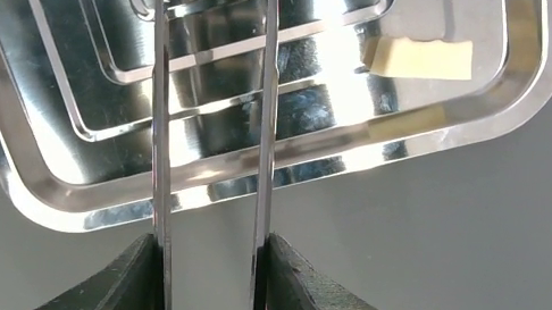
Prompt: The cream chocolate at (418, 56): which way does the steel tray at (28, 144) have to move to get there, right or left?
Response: Right

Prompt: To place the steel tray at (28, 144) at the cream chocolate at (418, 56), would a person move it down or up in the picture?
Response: Up

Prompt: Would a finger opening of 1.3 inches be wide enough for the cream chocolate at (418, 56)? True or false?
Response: True

